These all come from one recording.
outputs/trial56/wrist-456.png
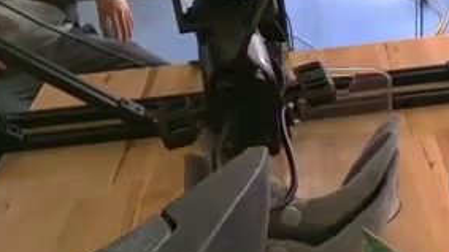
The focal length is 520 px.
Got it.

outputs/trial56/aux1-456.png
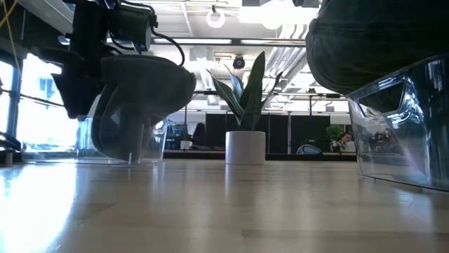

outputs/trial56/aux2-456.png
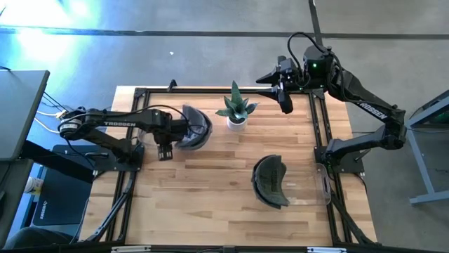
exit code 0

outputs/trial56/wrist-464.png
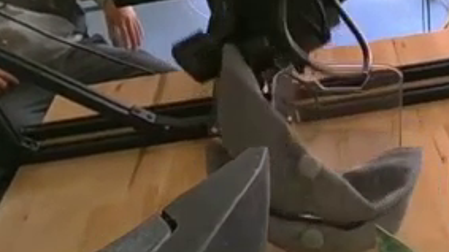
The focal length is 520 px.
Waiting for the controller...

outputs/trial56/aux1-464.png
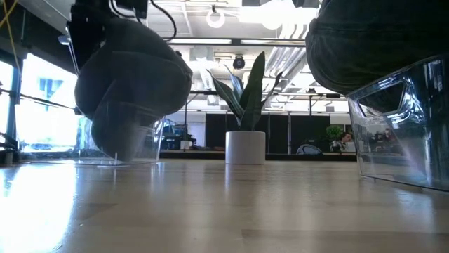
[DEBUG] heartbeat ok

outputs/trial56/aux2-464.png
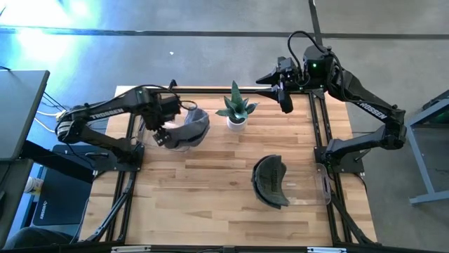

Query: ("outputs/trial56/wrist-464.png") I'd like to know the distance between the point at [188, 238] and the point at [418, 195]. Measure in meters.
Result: around 0.598 metres
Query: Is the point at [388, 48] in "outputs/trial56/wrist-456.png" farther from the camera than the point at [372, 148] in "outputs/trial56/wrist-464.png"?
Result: yes
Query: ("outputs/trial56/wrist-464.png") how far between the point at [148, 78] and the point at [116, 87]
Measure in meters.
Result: around 0.058 metres
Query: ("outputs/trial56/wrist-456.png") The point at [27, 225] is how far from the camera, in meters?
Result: around 0.716 metres
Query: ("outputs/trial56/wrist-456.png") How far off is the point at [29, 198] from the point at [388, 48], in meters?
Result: around 0.598 metres
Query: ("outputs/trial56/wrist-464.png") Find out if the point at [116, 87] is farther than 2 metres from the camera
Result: no
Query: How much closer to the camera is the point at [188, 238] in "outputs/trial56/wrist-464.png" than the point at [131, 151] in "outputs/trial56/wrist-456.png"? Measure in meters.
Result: 0.719 metres
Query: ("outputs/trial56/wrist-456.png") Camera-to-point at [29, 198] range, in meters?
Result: around 0.754 metres
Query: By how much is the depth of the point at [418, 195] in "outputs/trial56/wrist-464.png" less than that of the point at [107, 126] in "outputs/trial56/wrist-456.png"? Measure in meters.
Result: 0.208 metres
